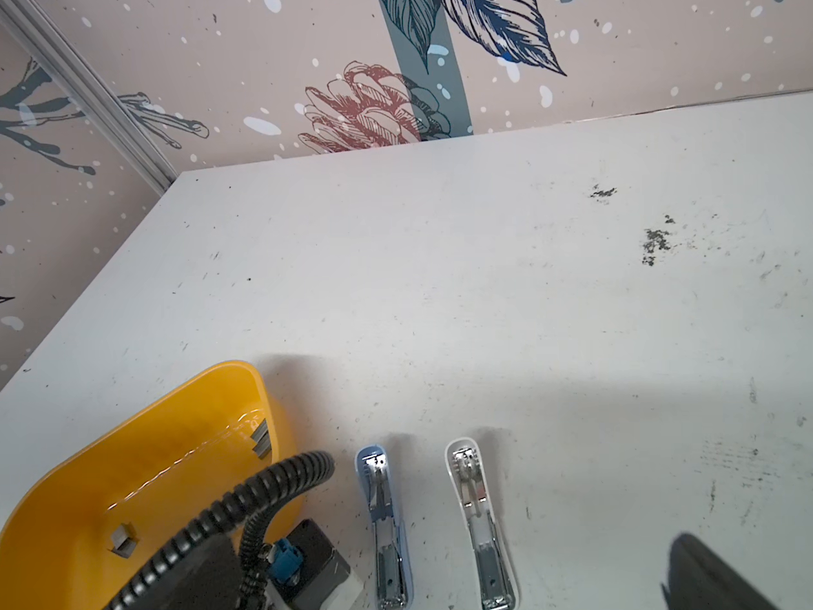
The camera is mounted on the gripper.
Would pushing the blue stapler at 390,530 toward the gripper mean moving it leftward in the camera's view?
No.
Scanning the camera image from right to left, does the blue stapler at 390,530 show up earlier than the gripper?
No.
